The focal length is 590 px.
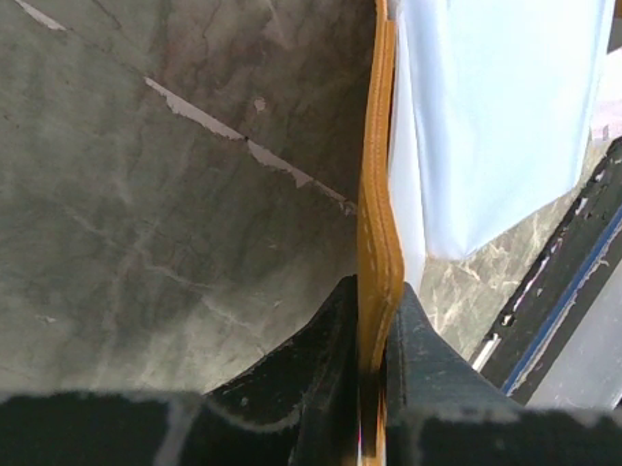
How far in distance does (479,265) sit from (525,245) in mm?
37

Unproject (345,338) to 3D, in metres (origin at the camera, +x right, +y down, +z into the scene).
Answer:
(0.006, 0.018, 0.103)

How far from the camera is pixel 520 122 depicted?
157 mm

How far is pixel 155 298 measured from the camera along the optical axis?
0.14 metres

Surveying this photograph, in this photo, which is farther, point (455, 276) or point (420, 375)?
point (455, 276)

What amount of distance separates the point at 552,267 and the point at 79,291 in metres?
0.24

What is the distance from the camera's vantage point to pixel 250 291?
6.13 inches

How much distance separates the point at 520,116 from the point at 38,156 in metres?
0.12

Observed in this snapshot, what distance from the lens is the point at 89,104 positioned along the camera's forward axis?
106mm

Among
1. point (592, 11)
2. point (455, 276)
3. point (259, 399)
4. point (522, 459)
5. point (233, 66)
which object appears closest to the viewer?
point (522, 459)

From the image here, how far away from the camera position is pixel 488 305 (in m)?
0.26

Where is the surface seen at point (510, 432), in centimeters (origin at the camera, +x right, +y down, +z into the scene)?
(1.1, 1.1, 3.1)

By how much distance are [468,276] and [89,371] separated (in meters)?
0.15

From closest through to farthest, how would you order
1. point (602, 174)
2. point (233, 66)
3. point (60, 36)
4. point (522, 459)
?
1. point (522, 459)
2. point (60, 36)
3. point (233, 66)
4. point (602, 174)

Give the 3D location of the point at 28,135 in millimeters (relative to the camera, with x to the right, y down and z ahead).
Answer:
(-45, -16, 102)

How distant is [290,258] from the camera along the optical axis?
15.9 cm

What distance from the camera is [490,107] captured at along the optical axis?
0.15 metres

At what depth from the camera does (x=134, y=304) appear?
134 mm

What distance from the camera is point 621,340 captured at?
504 millimetres

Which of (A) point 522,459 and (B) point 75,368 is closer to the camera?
(A) point 522,459

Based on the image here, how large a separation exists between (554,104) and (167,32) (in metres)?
0.11

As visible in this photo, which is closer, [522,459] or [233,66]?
[522,459]
